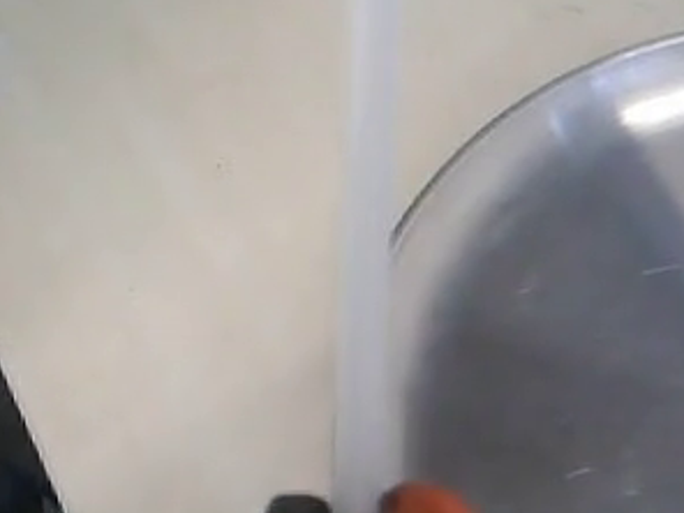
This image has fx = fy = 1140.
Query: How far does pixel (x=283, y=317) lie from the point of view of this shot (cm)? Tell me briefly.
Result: 37.3 cm from the camera.
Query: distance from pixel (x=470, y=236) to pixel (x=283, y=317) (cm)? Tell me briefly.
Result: About 6.7 cm.
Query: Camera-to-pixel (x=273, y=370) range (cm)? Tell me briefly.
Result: Close to 36.6 cm.
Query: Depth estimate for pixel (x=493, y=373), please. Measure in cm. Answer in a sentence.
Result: The depth is 34.6 cm.
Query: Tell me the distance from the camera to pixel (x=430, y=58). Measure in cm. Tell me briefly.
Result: About 40.2 cm from the camera.
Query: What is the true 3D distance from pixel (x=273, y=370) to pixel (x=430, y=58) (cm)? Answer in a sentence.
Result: It's about 12.5 cm.
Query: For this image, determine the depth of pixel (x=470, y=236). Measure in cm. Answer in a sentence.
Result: It's about 35.9 cm away.
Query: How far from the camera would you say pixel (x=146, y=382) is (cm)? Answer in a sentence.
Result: The camera is 37.4 cm from pixel (x=146, y=382).
